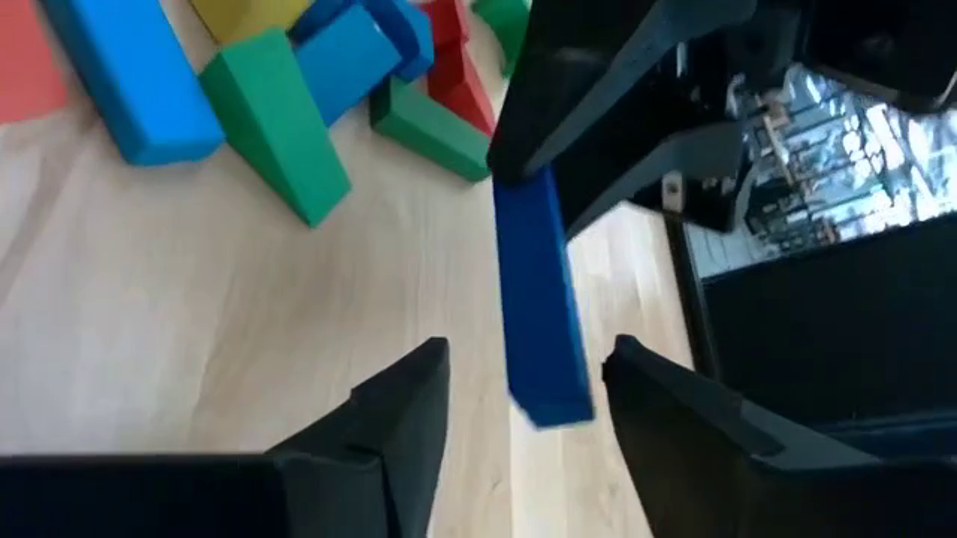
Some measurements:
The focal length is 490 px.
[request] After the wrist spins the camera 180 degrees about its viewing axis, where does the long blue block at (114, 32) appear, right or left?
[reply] right
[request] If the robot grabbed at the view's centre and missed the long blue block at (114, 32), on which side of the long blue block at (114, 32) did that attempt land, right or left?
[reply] right
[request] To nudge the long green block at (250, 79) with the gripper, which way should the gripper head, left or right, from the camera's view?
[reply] left
